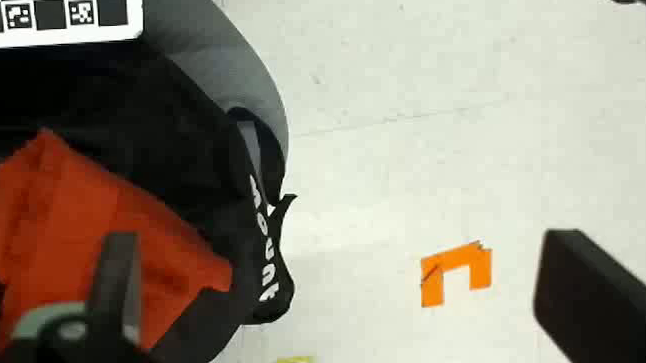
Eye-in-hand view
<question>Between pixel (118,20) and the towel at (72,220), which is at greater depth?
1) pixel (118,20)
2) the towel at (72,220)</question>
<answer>2)</answer>
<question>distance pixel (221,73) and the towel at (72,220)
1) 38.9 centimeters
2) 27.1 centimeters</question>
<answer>2)</answer>
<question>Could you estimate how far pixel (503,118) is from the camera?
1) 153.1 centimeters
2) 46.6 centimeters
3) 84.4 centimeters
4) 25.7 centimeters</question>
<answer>1)</answer>
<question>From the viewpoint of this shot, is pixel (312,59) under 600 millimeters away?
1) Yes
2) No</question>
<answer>2)</answer>
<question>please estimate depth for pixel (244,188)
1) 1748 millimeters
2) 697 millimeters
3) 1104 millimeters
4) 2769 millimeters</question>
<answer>2)</answer>
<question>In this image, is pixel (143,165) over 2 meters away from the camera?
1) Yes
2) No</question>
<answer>2)</answer>
